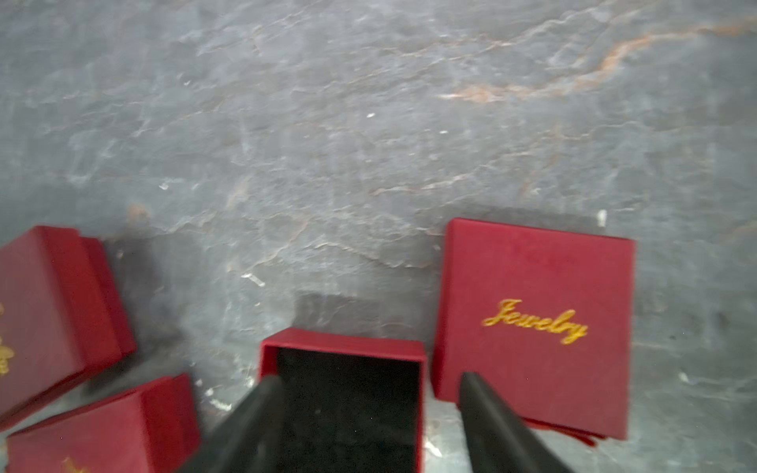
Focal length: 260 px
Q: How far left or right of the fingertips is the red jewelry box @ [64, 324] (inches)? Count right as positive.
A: -7
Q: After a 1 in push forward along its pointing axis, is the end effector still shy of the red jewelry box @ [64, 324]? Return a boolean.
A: true
